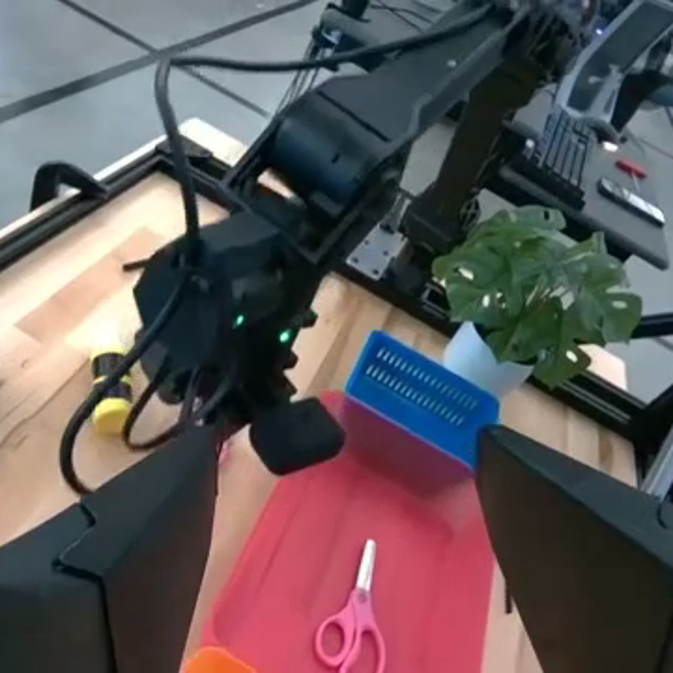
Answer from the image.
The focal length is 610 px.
Q1. fingers to the pink-handled scissors at (x=354, y=619) how far
[m] Reply in plain English.
A1. The gap between the jaw tips and the pink-handled scissors at (x=354, y=619) is about 0.410 meters.

